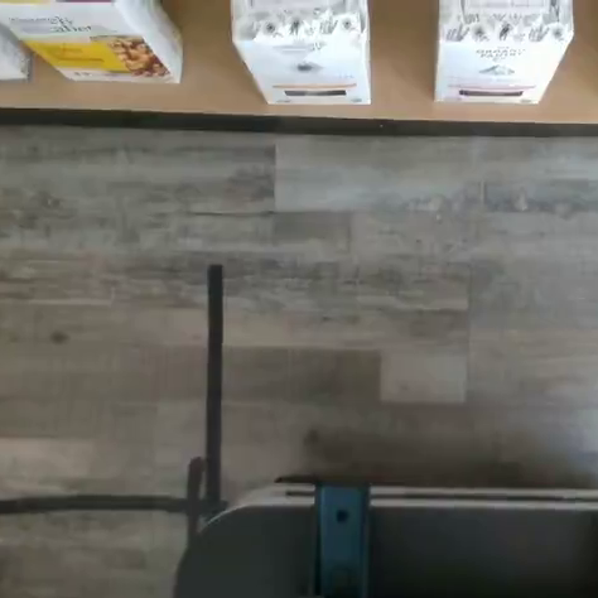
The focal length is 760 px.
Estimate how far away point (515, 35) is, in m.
0.70
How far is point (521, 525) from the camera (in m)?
0.60
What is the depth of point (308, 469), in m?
0.93
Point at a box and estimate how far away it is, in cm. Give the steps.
Pixel: (304, 51)
Endpoints: (239, 52), (369, 52)
Apparent size = 369 - 239 = 130 px
Physical size ≈ 12.5 cm
Distance from the camera = focal length · physical size / apparent size = 760 · 12.5 / 130 = 73.1 cm
